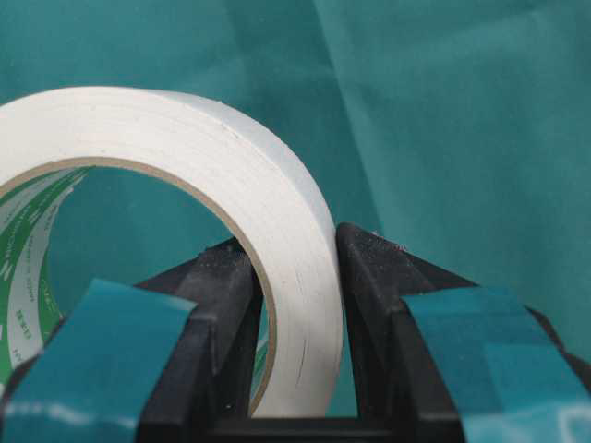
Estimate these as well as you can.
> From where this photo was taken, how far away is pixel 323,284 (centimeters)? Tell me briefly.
The distance from the camera to pixel 323,284 is 12.7 centimeters.
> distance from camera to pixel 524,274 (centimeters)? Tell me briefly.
Pixel 524,274 sits 28.3 centimeters from the camera.
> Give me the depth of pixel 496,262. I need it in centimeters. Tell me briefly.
From the lens, pixel 496,262 is about 28.4 centimeters away.
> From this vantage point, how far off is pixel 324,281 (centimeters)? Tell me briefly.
From where the picture was taken, pixel 324,281 is about 12.7 centimeters away.
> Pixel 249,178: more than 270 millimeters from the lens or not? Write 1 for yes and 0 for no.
0
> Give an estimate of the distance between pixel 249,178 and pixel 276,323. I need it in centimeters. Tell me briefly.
Going straight from pixel 249,178 to pixel 276,323 covers 3.3 centimeters.
